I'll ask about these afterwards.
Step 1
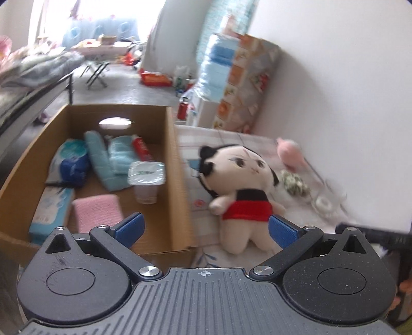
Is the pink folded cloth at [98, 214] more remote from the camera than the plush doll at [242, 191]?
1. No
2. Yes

1

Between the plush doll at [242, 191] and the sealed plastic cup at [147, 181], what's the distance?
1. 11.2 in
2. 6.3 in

2

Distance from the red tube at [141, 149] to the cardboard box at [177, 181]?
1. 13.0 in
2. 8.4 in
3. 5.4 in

2

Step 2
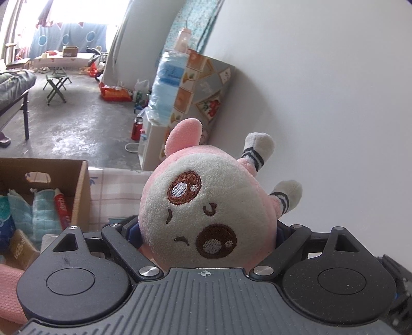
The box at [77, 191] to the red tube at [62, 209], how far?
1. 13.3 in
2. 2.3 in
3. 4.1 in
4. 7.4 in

3

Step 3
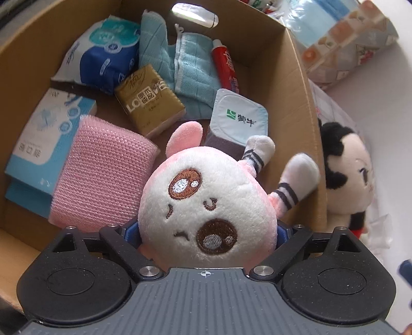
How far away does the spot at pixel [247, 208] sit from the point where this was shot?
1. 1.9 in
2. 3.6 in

2

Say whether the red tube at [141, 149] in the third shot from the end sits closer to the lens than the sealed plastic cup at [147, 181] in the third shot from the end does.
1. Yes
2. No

2

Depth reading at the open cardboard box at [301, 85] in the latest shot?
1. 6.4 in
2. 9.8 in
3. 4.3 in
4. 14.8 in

1

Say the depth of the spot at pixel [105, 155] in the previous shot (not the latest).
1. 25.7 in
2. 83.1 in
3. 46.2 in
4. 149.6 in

3

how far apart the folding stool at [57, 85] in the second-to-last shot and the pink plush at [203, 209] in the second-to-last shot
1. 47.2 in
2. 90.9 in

2

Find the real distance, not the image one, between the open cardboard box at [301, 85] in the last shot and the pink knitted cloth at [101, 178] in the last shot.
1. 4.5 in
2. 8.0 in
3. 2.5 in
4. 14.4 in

2

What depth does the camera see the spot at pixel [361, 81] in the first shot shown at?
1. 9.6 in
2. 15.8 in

2

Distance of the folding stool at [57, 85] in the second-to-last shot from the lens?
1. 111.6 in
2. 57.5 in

2

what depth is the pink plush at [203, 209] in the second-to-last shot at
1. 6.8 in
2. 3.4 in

2

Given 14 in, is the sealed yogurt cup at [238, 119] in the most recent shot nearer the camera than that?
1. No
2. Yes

2

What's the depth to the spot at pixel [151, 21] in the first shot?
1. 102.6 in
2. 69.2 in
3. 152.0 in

1

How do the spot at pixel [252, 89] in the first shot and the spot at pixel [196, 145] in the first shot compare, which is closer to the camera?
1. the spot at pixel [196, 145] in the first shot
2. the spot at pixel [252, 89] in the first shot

1

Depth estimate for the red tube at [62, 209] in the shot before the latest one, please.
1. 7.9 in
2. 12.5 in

2

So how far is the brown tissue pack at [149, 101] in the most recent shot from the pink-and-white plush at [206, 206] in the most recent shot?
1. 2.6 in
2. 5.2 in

2

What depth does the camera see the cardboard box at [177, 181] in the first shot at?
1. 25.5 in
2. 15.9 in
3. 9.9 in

3

